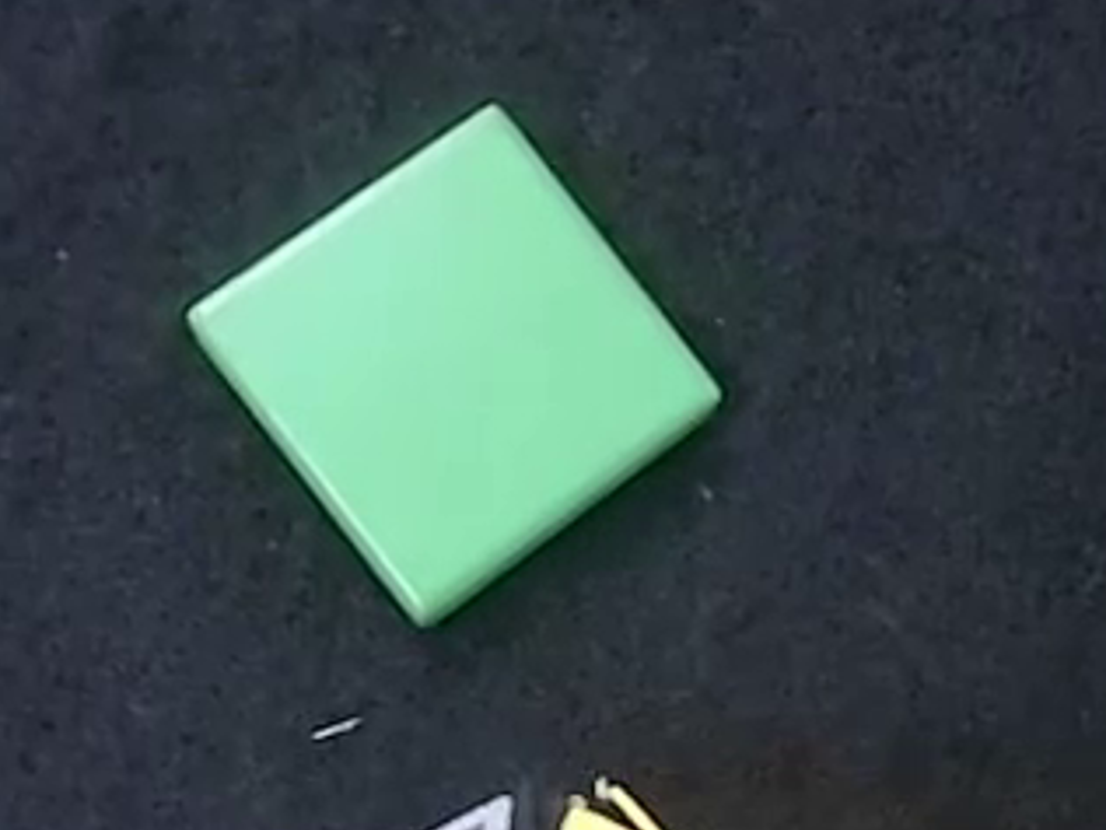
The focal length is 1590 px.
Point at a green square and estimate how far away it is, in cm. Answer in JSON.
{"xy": [453, 369], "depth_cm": 14.4}
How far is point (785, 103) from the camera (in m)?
0.16
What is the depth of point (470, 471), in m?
0.14
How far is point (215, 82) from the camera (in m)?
0.15
